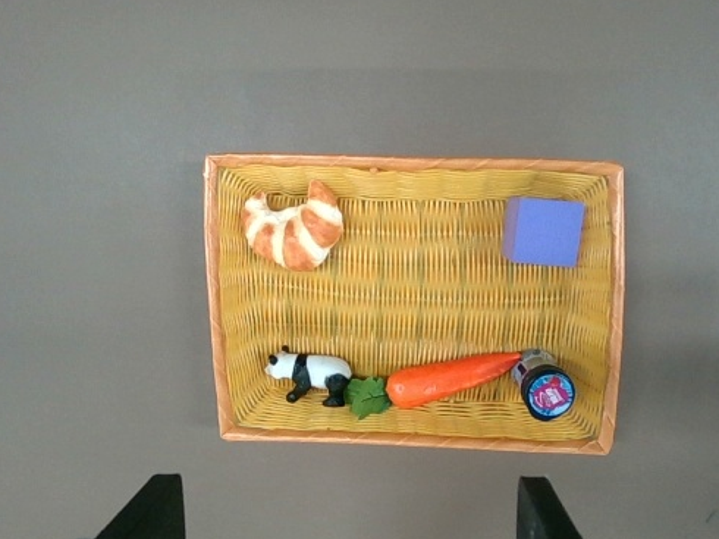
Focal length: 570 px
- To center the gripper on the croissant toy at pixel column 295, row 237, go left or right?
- Left
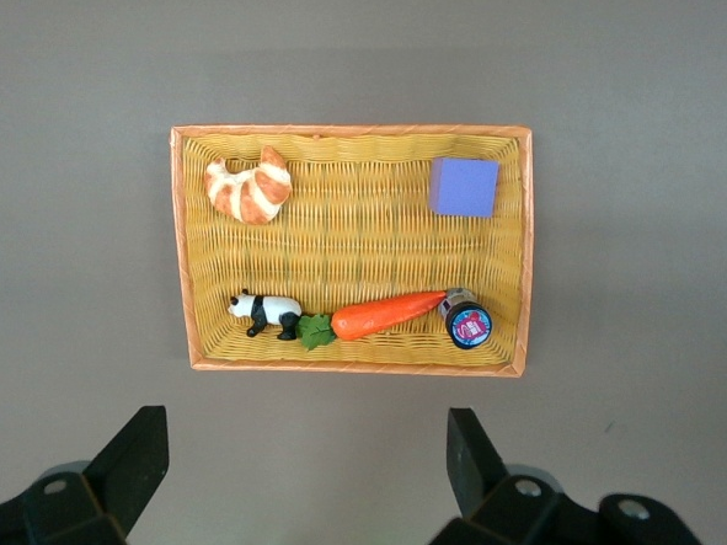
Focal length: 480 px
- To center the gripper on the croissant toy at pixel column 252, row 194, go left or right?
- Left
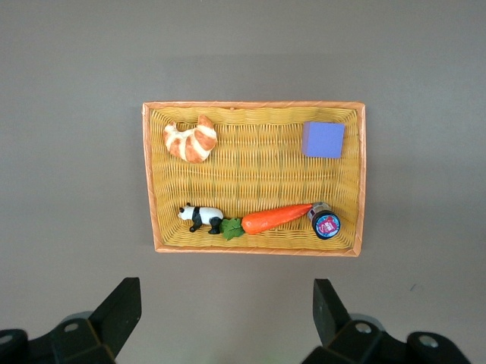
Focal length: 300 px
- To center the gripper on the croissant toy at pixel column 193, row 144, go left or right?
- Left
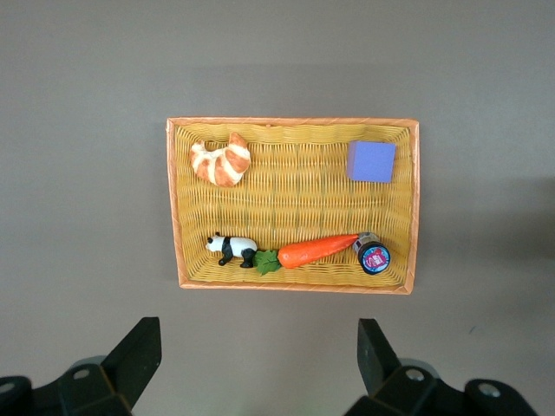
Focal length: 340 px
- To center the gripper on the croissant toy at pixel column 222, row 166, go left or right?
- Left
